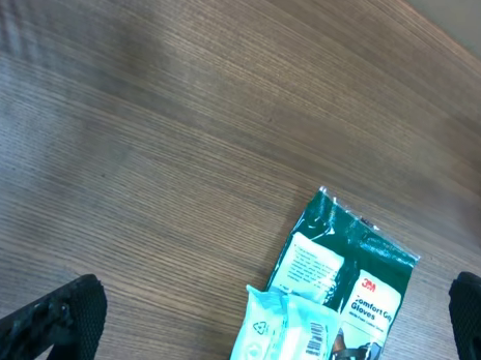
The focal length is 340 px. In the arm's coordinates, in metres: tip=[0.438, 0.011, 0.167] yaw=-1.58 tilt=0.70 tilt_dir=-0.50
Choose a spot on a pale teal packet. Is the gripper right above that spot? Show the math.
Pale teal packet: pixel (279, 334)
Spot straight below the gripper: (189, 249)
Offset right in the image ≈ 0.062 m
Offset up in the image ≈ -0.060 m
Image right, in the arm's axes = (cos(yaw), sin(yaw)) = (cos(-1.58), sin(-1.58)) = (-0.009, -1.000)
Image up, in the arm's axes = (-sin(yaw), cos(yaw)) = (1.000, -0.009)
Move = offset right · image right + offset up · image up = 0.062 · (-0.009, -1.000) + (-0.060) · (1.000, -0.009) = (-0.061, -0.061) m
Goal = tip + move = (0.438, 0.011) + (-0.061, -0.061) = (0.377, -0.050) m
Distance to move = √((-0.061)² + (-0.061)²) = 0.086 m
Lined up (within 0.02 m)? 0.086 ≥ 0.02, so no
